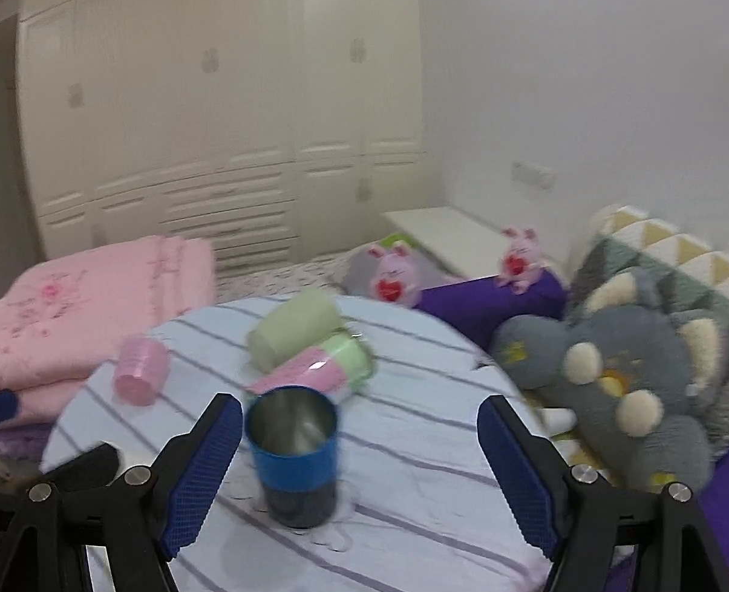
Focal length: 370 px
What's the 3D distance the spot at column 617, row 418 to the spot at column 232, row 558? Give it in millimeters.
Looks like 702 mm.
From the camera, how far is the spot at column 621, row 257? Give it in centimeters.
About 77.9 cm.
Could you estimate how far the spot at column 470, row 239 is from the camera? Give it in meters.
Its depth is about 1.529 m.
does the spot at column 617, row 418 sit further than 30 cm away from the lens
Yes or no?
Yes.
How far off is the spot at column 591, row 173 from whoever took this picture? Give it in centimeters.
The depth is 102.6 cm.
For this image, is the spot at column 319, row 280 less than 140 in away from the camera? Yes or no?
Yes.
